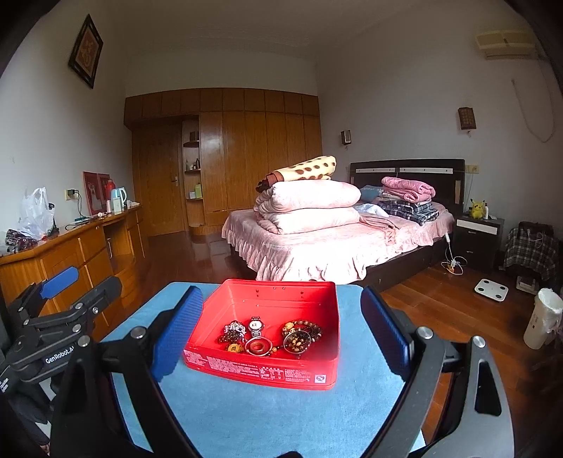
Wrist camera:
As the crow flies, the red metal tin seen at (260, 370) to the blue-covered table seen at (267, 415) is 3 in.
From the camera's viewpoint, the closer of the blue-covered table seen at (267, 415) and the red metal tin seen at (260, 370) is the blue-covered table.
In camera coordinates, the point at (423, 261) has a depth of 61 in.
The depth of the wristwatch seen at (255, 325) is 15 in.
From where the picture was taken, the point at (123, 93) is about 90 in away.
